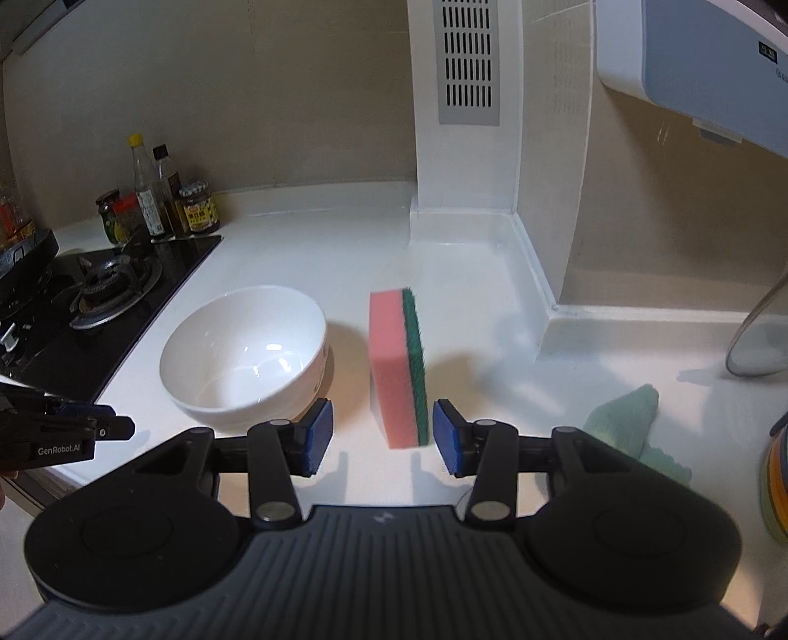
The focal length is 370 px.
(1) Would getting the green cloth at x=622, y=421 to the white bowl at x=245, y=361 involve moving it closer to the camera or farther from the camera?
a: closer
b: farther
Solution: b
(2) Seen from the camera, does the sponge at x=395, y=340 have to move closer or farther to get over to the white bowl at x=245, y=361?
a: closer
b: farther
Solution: b
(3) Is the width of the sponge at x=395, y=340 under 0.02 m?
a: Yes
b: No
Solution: b
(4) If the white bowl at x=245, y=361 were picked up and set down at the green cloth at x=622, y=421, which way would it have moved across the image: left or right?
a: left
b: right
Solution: b
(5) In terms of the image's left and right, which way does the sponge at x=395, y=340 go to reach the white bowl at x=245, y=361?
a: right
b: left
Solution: b
